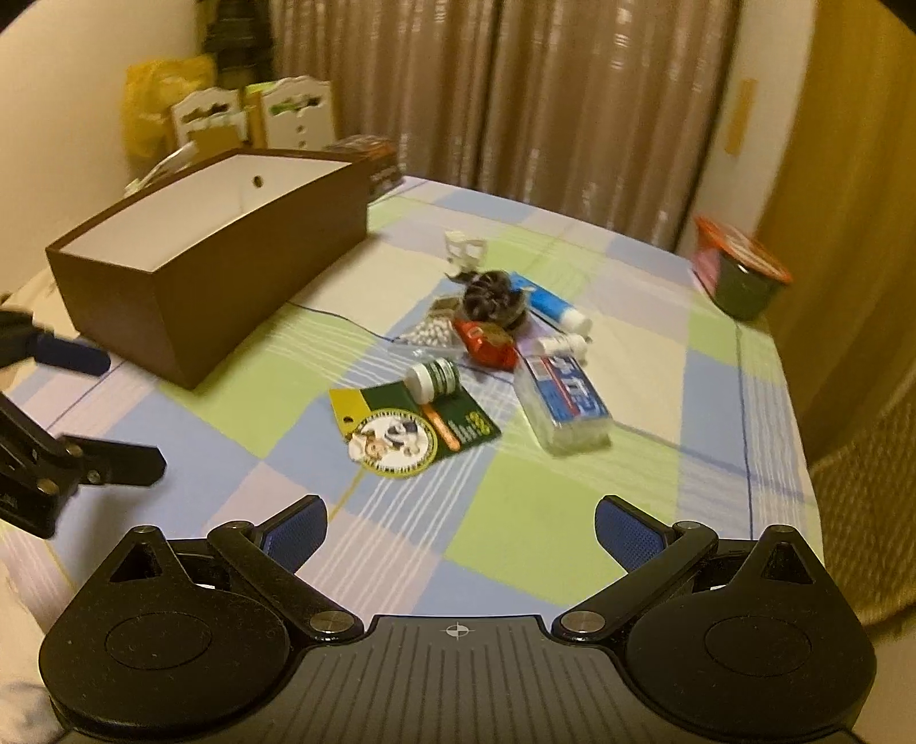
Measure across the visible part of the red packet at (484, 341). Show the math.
Physical size ≈ 4.0 cm
Edges: (481, 366), (487, 323)
Apparent size = √((487 - 481)² + (366 - 323)²) = 43 px
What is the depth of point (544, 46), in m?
1.12
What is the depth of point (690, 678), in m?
0.04
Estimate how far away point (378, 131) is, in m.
1.55
